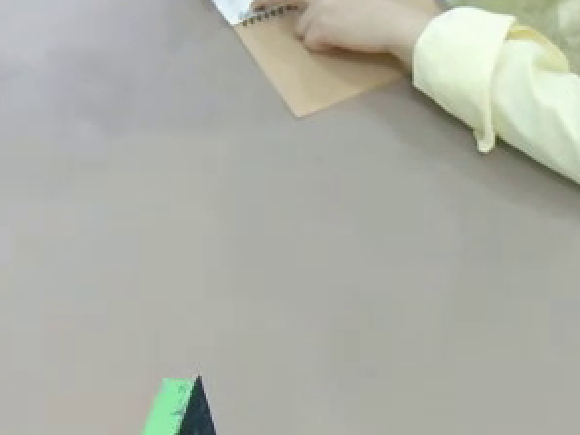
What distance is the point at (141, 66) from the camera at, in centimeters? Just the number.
69.4
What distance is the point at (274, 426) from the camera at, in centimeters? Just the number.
50.5
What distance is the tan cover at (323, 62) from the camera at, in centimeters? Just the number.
69.3
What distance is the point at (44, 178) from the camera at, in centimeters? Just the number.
62.5
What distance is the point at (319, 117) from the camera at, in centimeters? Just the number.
65.5
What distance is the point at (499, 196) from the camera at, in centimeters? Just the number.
60.5
